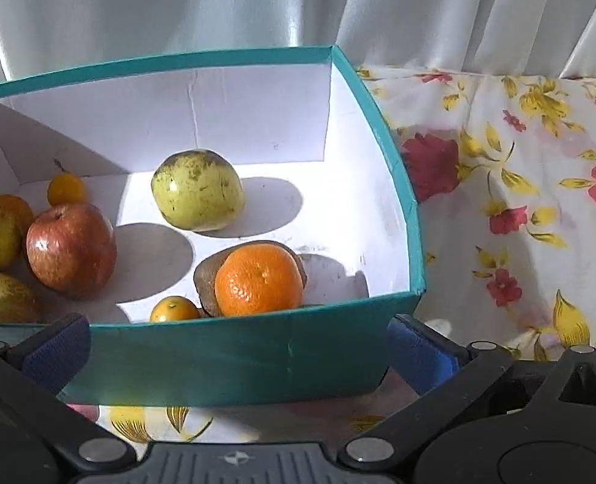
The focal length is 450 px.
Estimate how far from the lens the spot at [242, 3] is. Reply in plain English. The distance between the lens and the spot at [242, 3] is 37.8 centimetres.
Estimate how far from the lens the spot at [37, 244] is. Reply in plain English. The distance between the lens and the spot at [37, 244] is 24.5 centimetres.
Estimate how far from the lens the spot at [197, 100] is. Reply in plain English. The distance between the lens and the spot at [197, 100] is 31.4 centimetres.
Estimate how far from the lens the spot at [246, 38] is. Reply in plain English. The distance between the lens and the spot at [246, 38] is 40.8 centimetres.
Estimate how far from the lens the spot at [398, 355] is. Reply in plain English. The distance between the lens and the spot at [398, 355] is 12.5 centimetres.
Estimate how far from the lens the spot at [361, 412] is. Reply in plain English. The distance between the lens and the spot at [361, 412] is 24.4 centimetres.
